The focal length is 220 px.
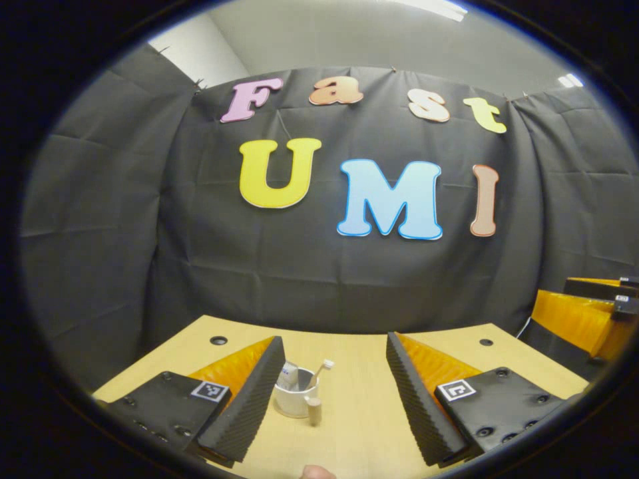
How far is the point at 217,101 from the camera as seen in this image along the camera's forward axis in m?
0.96

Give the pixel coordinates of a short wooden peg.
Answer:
[314,409]

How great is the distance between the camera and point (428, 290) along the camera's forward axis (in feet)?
2.54

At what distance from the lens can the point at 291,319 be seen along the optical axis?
0.80 m

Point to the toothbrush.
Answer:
(325,365)

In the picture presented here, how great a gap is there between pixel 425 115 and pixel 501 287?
1.01m

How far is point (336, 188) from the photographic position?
33.26 inches

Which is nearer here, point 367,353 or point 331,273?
point 367,353

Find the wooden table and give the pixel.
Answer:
[355, 432]

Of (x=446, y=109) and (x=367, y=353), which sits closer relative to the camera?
(x=367, y=353)

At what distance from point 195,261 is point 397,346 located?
0.96 metres

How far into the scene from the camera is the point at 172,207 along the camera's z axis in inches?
34.86

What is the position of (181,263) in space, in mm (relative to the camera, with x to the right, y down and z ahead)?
(-655, 119, 850)

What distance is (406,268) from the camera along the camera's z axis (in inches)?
31.24

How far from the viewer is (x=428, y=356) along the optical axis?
9.4 centimetres

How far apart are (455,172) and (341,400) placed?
1.01 m

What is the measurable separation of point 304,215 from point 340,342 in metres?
0.56

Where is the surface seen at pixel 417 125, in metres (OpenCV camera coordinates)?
(0.439, -0.612, 0.785)

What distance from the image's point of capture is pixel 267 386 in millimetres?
92

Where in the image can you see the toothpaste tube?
[290, 376]

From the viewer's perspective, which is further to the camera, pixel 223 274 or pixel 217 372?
pixel 223 274
